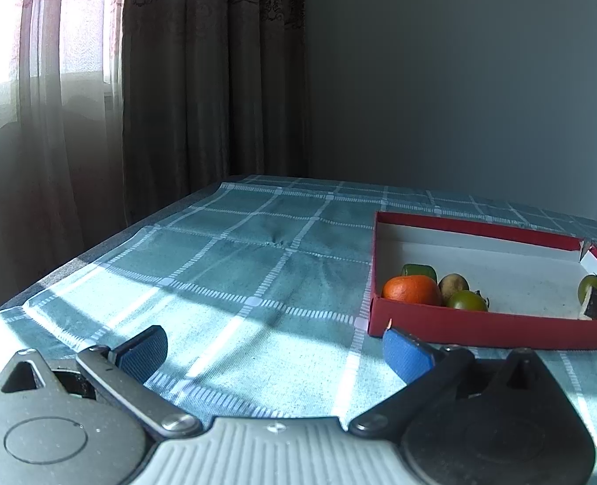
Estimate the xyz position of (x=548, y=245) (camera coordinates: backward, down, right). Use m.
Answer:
(-0.344, 0.002, 0.334)

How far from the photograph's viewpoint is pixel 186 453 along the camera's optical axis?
4.8 cm

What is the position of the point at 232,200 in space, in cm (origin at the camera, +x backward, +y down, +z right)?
(-54.6, -7.2, -11.1)

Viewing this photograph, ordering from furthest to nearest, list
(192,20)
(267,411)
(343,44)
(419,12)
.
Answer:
(343,44), (419,12), (192,20), (267,411)

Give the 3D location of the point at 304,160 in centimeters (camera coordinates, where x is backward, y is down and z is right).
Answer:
(-137.9, -35.0, 2.7)

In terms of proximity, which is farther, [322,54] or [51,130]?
[322,54]

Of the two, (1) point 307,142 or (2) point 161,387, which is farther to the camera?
(1) point 307,142

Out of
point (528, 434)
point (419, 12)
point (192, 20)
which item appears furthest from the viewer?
point (419, 12)

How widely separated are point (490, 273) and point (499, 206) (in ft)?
1.121

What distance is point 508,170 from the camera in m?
1.015

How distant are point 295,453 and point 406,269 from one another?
23.3cm

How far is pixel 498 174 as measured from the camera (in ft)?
3.418

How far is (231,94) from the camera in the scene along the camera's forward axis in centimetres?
94.0

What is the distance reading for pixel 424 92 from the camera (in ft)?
3.535

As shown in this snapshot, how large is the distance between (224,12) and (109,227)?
0.682m

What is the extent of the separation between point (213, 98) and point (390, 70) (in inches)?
27.70

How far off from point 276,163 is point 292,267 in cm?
97.3

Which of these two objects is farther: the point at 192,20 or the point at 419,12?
the point at 419,12

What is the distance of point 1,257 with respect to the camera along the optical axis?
0.489 meters

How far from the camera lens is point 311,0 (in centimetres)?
111.8

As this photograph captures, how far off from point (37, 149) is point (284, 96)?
89.1 cm

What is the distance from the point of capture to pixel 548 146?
2.939 ft

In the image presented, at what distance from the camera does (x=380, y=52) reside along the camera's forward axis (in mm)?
1097
